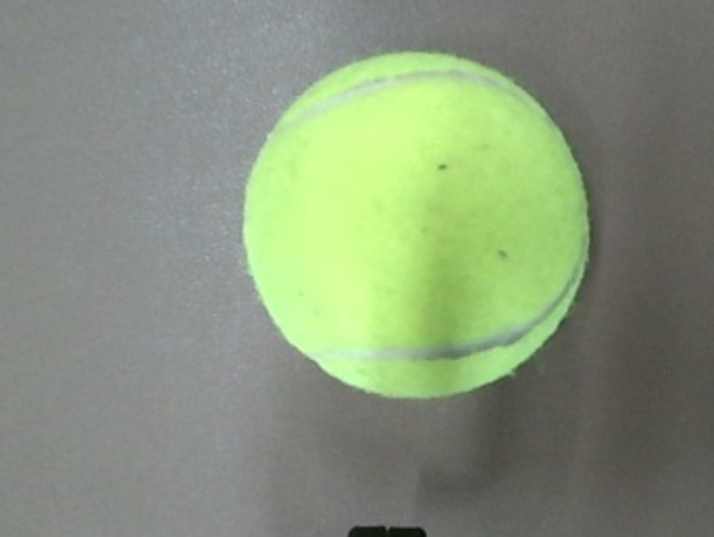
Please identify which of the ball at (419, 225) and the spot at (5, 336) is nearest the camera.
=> the ball at (419, 225)
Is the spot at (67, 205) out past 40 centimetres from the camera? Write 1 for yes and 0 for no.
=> 0
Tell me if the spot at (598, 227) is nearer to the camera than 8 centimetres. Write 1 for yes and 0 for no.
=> 0
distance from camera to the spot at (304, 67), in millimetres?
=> 184 millimetres
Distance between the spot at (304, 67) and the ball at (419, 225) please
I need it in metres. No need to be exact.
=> 0.06 metres
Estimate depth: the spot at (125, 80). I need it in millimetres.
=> 189 millimetres
